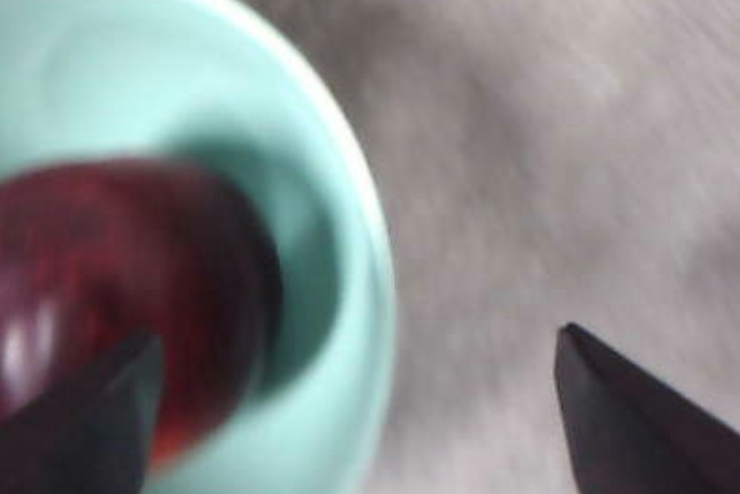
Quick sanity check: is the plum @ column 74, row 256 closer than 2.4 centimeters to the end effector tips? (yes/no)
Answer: No
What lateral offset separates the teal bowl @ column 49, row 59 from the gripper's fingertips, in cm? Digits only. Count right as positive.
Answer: -6.6
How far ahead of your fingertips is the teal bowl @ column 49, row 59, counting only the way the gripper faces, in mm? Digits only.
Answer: 72
